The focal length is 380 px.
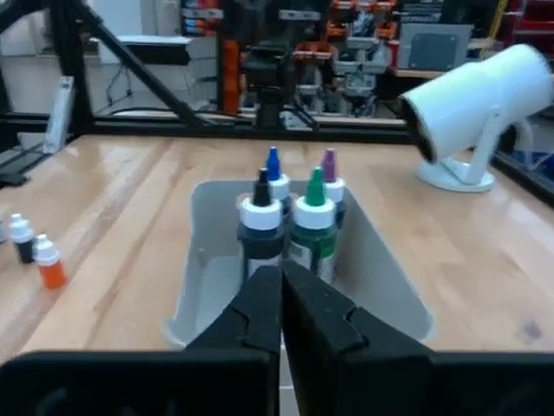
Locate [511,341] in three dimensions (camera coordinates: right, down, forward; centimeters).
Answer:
(17.6, 10.1, 29.8)

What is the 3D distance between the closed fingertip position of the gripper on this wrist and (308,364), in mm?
36

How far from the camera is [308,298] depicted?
8.0cm

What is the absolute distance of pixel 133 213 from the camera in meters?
0.436

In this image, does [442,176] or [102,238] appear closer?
[102,238]

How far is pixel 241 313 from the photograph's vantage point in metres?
0.072

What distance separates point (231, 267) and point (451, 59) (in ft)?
7.139

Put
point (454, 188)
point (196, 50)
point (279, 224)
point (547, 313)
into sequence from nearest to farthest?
point (279, 224), point (547, 313), point (454, 188), point (196, 50)

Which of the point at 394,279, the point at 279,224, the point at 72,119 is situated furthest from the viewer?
the point at 72,119

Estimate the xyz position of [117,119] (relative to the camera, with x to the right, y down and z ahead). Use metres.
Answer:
(-0.317, -0.175, 0.719)

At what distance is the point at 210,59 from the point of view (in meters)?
2.528

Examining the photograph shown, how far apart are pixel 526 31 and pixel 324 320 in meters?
4.745

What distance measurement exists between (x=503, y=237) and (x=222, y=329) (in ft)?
1.481

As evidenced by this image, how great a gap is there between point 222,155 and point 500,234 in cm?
40.1

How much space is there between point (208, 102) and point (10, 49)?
3.021 m

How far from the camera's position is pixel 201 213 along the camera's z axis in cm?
33.3

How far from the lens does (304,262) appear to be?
267 millimetres

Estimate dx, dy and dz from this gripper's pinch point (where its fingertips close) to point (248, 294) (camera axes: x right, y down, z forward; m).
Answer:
(-0.007, 0.000, -0.028)

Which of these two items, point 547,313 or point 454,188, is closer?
point 547,313

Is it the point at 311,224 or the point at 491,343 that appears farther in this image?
the point at 491,343

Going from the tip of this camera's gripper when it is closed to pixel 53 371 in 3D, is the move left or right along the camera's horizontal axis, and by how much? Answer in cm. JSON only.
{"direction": "left", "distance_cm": 2.2}

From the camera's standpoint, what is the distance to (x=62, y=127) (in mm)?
625

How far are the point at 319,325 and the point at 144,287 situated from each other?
28.6cm

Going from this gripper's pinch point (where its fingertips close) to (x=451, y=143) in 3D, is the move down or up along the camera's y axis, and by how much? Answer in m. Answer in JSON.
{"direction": "up", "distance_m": 0.102}

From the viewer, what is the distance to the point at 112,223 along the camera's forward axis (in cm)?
41.5

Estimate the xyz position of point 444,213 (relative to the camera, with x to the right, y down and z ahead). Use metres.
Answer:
(0.204, 0.007, 0.479)

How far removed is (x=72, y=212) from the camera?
1.413 ft
